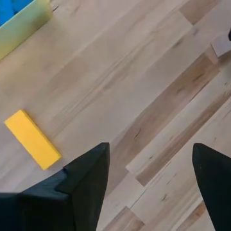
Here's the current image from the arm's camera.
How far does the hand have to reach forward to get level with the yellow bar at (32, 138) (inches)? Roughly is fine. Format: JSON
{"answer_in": 7}

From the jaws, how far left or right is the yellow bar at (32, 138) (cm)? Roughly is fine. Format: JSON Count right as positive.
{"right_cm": -16}

